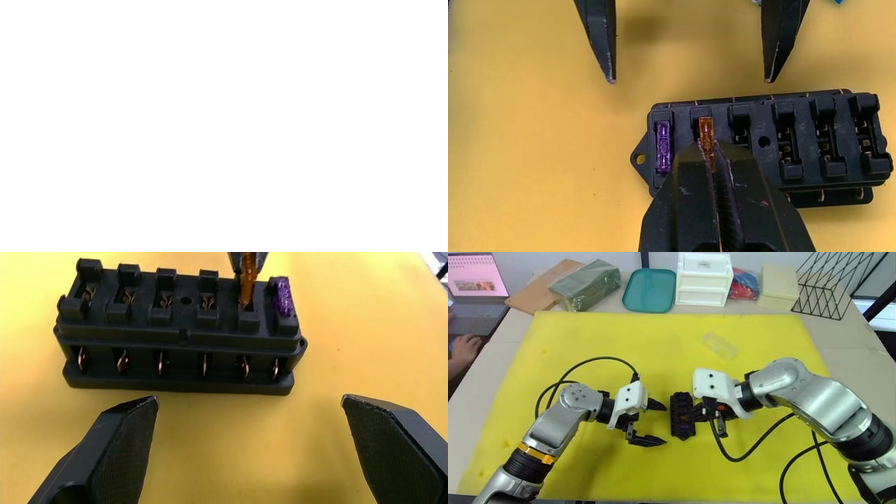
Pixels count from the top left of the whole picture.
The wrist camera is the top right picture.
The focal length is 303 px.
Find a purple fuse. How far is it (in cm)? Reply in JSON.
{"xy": [664, 149], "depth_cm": 11.9}
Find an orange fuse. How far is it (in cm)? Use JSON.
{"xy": [706, 130], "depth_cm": 11.2}
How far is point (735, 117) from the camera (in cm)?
11.8
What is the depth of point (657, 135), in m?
0.122
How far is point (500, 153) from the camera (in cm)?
14.9
